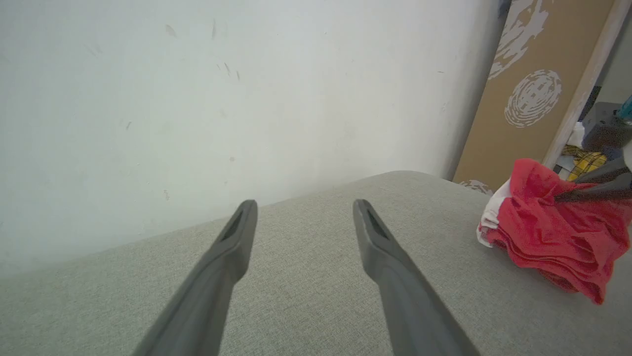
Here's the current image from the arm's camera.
The distance from the camera to the spot at pixel column 89, row 131 comes out to 34.5 cm.
When the spot at pixel column 354, row 269 and the spot at pixel column 235, row 66 are compared by distance to the camera, the closer is the spot at pixel column 354, row 269.
The estimated depth of the spot at pixel column 499, row 85 from the camera is 78.8 cm.
